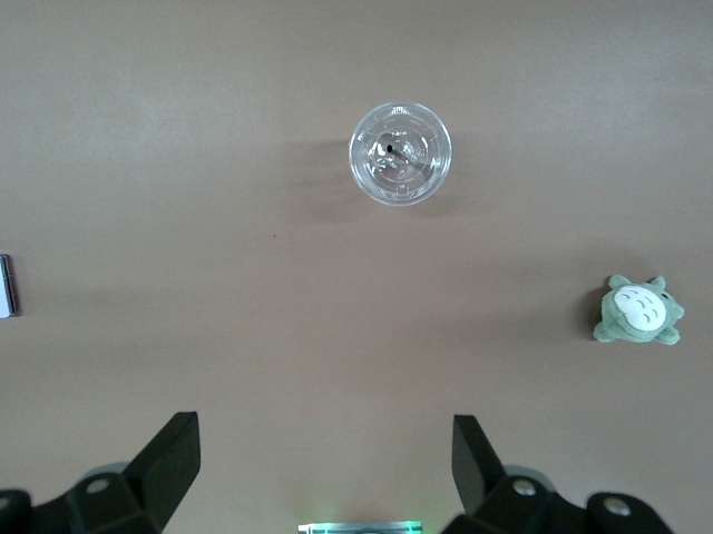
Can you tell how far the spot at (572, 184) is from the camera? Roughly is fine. About 56 centimetres.
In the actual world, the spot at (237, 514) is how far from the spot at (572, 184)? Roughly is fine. About 70 centimetres.
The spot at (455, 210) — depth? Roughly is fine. About 57 centimetres.
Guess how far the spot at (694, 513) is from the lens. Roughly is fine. About 68 centimetres.
